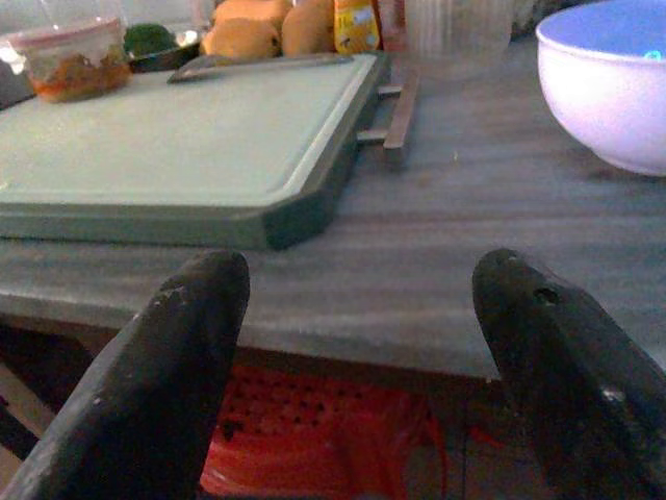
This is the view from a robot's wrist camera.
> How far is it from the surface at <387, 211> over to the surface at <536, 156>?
about 0.094 meters
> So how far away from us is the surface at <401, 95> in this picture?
about 0.311 meters
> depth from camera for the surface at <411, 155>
about 0.262 meters
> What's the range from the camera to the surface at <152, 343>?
about 0.064 meters
